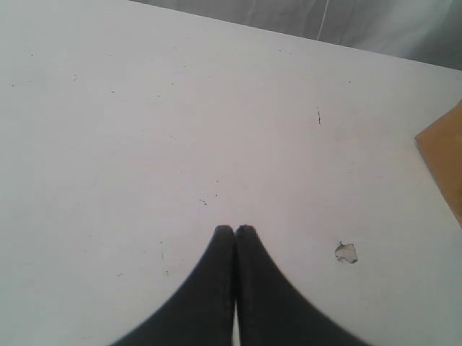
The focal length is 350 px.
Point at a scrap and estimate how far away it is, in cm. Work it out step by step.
Pixel: (346, 253)
Opposite edges: (335, 250), (356, 254)
Size in pixels = √((356 - 335)² + (254 - 250)²) = 21 px
True size ≈ 2.0 cm
Distance from the camera = focal length · true size / size in pixels = 350 · 2.0 / 21 = 33.3 cm
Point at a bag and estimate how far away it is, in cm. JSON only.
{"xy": [445, 155], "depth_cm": 40.0}
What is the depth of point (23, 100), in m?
0.42
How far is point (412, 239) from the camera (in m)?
0.35
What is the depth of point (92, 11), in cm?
63.4
